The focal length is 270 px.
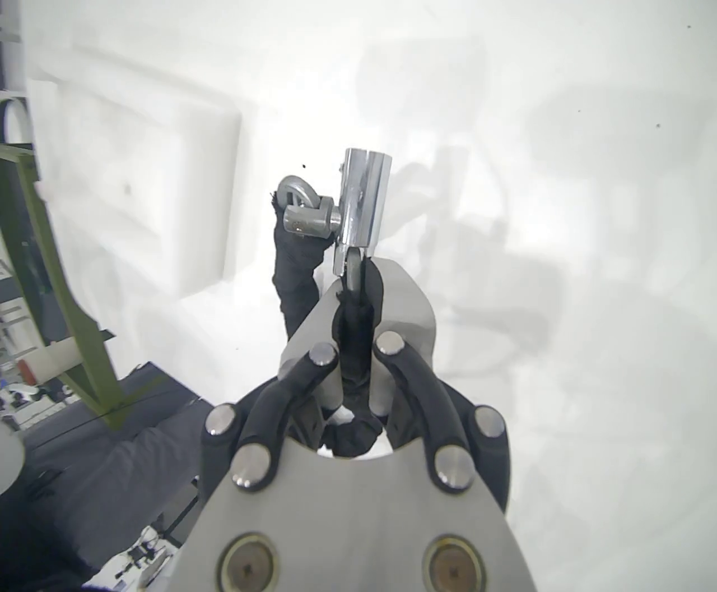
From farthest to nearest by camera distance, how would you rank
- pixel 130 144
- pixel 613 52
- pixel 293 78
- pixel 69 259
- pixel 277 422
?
pixel 69 259
pixel 130 144
pixel 293 78
pixel 613 52
pixel 277 422

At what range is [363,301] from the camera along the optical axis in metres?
0.114

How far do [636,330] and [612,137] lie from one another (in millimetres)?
104

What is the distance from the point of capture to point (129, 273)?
33.8 cm

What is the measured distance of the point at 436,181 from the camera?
156mm

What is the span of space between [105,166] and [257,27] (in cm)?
21.5

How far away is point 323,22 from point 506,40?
101 mm

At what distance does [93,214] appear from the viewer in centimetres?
25.8

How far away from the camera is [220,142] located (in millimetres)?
187

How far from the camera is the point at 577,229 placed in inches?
5.35

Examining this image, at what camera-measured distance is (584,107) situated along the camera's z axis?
11.7 cm

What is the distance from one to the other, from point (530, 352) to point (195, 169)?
258 millimetres

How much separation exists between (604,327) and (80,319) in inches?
33.10

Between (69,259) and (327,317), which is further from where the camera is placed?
(69,259)

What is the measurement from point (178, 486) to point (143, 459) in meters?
0.112

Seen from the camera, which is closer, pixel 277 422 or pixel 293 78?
pixel 277 422

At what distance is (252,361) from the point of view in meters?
0.295

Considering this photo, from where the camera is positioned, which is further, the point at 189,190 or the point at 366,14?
the point at 189,190

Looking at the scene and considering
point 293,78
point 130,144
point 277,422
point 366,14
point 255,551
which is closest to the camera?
point 255,551

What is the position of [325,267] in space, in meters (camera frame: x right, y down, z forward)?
(-0.024, -0.013, 0.210)

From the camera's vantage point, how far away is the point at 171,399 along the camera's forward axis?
72.5cm

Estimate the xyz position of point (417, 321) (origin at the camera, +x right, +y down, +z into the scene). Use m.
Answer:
(0.022, 0.013, 0.098)

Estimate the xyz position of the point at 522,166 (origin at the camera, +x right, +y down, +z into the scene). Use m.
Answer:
(0.086, -0.062, 0.136)
